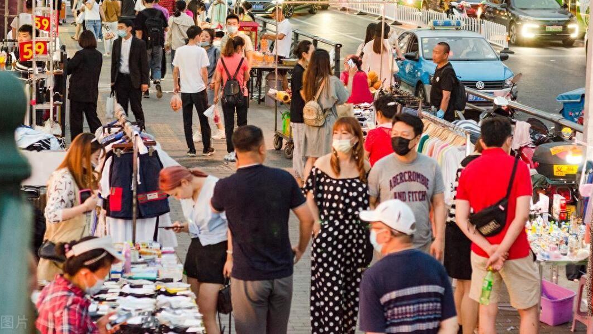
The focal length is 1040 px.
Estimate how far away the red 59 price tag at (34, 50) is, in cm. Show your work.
Edges: (18, 51), (47, 49)
Actual size ~ 37.6 cm
Size in pixels = sqrt((47 - 18)**2 + (51 - 49)**2) = 29 px
Depth = focal length * actual size / size in pixels = 1040 * 37.6 / 29 = 1348.4 cm
